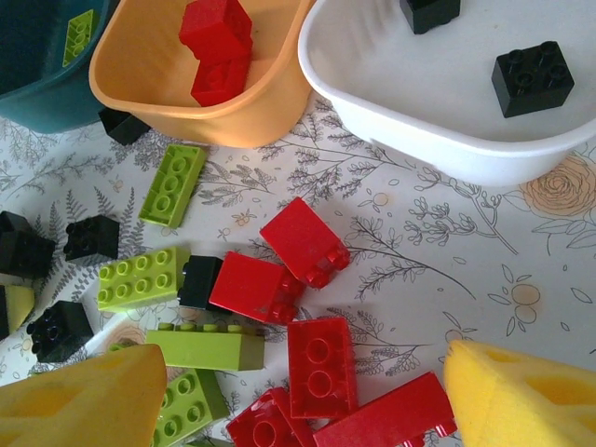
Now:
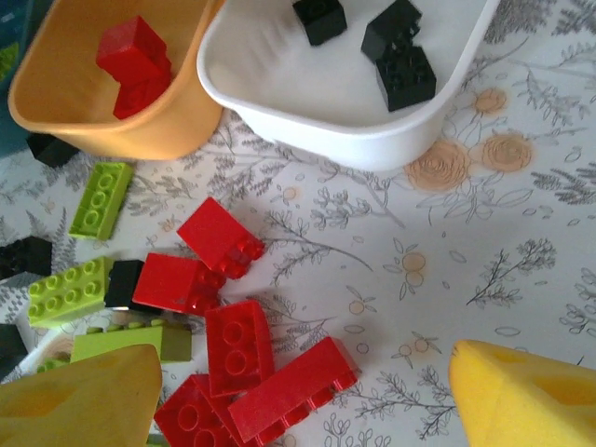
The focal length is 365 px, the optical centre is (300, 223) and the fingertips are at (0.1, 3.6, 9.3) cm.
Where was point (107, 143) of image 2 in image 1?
[186, 127]
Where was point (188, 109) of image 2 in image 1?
[279, 97]
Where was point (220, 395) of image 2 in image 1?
[301, 417]
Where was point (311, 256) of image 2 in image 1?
[403, 273]
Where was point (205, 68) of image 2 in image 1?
[307, 53]
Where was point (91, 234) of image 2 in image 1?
[162, 220]
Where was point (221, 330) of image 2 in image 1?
[304, 345]
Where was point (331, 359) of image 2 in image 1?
[433, 400]
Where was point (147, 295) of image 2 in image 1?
[226, 298]
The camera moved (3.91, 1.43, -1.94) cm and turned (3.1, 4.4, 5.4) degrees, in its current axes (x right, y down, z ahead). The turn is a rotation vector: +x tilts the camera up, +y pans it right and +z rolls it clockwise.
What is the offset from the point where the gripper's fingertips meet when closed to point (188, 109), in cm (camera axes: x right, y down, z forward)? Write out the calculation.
In image 1: (279, 97)
Lens distortion: small
With the camera's turn undone = (279, 97) rotated by (-3.1, -4.4, -5.4) degrees = (241, 122)
Parallax in x = 241 - 188 = 53 px
Pixels from centre = 241 - 300 = -59 px
Depth = (focal length · move right - pixels from centre · move ahead) / parallax = (365 · 3.91 - (-59) · (-1.94)) / 53 = (1427.15 - 114.46) / 53 = 1312.69 / 53 = 24.8 cm
Right of the camera = (x - centre x) · depth / focal length = (188 - 300) · 24.8 / 365 = -7.6 cm
Down from the camera = (y - centre y) · depth / focal length = (109 - 223) · 24.8 / 365 = -7.7 cm
From the fingertips = (right, down, depth) - fingertips = (-7.6, -7.7, 24.8) - (0.1, 3.6, 9.3) = (-7.7, -11.3, 15.5) cm
Is that point where the fingertips would close? no
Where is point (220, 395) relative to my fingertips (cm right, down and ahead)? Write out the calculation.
In image 1: (301, 417)
Lens distortion: small
With the camera's turn undone = (301, 417) rotated by (-3.1, -4.4, -5.4) degrees = (292, 444)
Parallax in x = 292 - 220 = 72 px
Pixels from centre = 292 - 300 = -8 px
Depth = (focal length · move right - pixels from centre · move ahead) / parallax = (365 · 3.91 - (-8) · (-1.94)) / 72 = (1427.15 - 15.52) / 72 = 1411.63 / 72 = 19.6 cm
Right of the camera = (x - centre x) · depth / focal length = (220 - 300) · 19.6 / 365 = -4.3 cm
Down from the camera = (y - centre y) · depth / focal length = (395 - 223) · 19.6 / 365 = 9.2 cm
From the fingertips = (right, down, depth) - fingertips = (-4.3, 9.2, 19.6) - (0.1, 3.6, 9.3) = (-4.4, 5.6, 10.3) cm
Is that point where the fingertips would close? no
